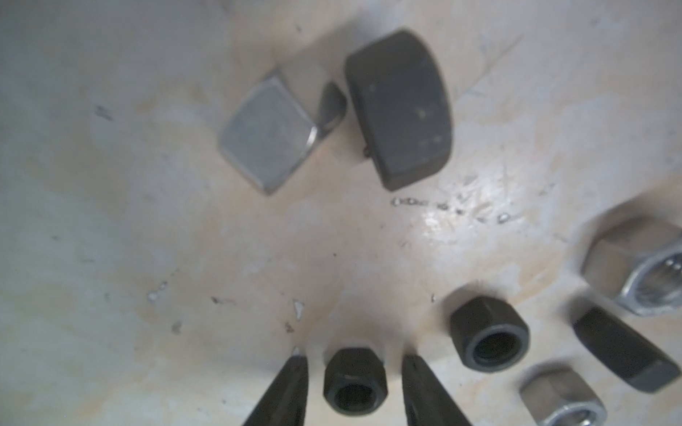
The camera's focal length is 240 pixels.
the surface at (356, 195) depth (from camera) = 6 cm
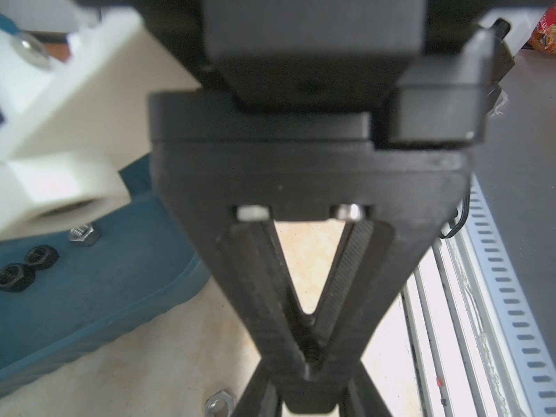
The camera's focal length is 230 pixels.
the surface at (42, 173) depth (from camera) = 7 cm
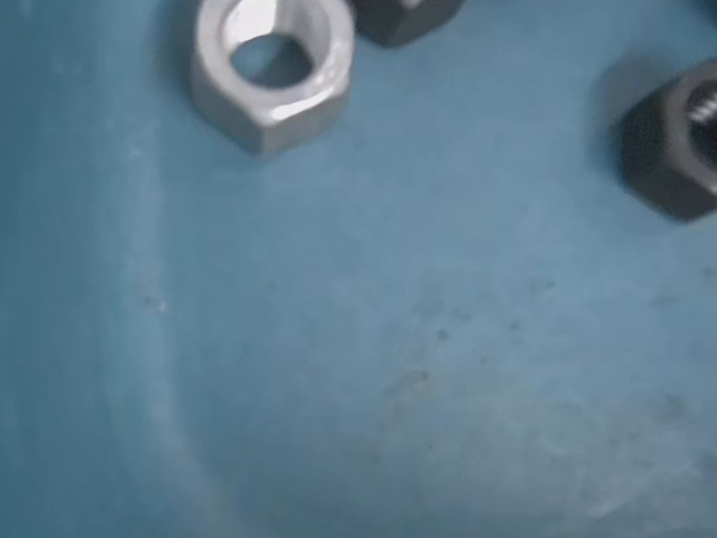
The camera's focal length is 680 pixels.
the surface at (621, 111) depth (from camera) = 12 cm
